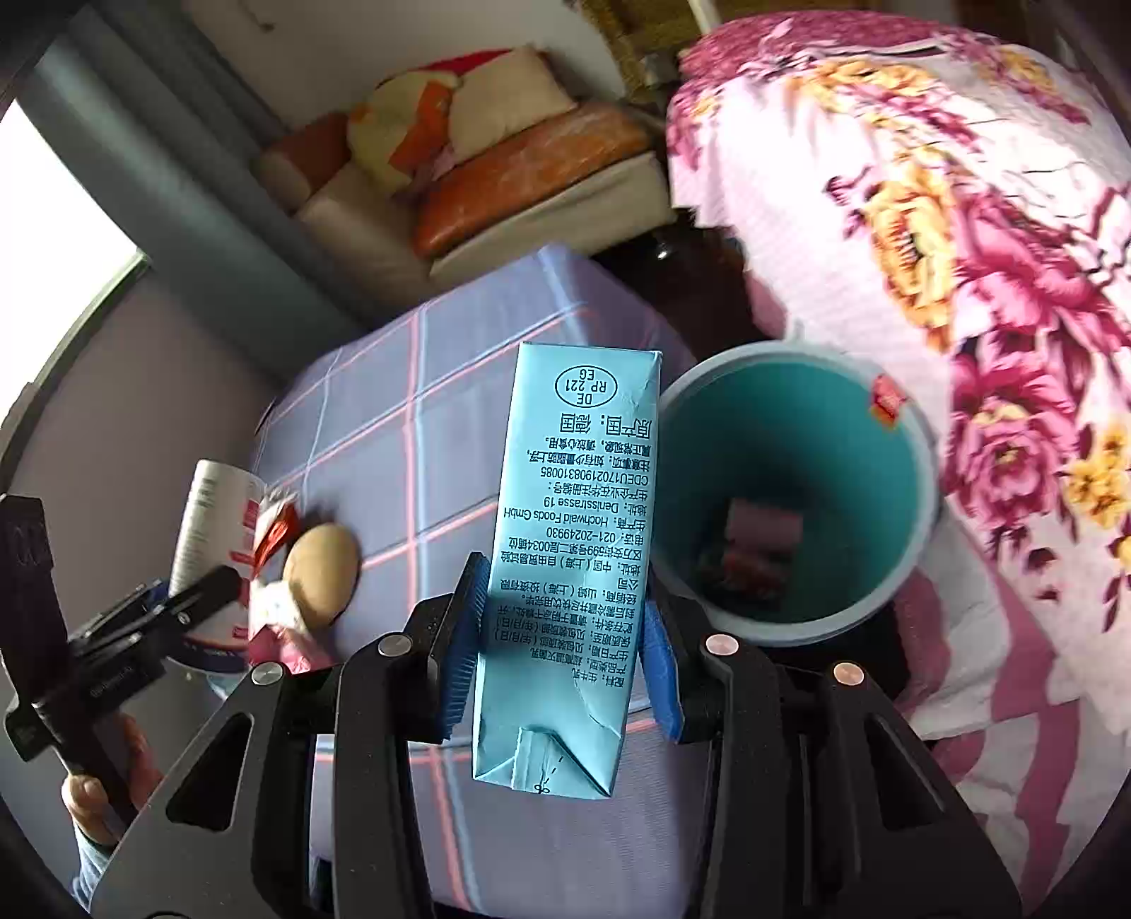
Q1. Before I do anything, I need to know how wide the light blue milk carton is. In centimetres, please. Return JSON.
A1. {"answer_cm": 4.0}

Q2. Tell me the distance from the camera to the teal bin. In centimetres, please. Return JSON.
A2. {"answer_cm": 44.2}

